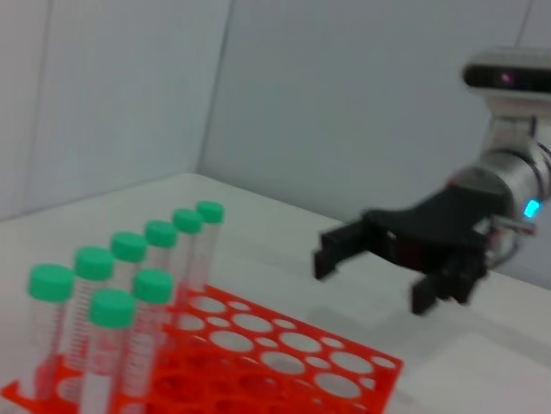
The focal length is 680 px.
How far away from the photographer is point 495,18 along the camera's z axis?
87.6 centimetres

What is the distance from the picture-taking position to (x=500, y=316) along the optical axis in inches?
30.61

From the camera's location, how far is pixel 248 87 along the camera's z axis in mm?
1000

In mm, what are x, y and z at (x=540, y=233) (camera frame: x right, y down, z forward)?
(343, 34, 913)

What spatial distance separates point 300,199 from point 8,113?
18.90 inches

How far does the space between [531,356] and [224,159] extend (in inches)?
20.71

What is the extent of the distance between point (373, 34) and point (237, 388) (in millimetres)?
653

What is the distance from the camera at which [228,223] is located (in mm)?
849

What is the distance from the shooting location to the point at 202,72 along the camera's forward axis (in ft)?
3.164

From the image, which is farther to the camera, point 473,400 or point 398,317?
point 398,317

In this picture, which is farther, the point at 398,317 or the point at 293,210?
the point at 293,210

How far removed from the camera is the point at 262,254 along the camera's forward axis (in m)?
0.773

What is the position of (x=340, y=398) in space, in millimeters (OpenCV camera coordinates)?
(38, 112, 401)

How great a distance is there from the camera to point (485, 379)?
0.610 metres

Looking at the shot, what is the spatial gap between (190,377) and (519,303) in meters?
0.560

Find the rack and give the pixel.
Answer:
(333, 389)

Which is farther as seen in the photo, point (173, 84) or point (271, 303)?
point (173, 84)

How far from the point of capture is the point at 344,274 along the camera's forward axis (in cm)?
77.7
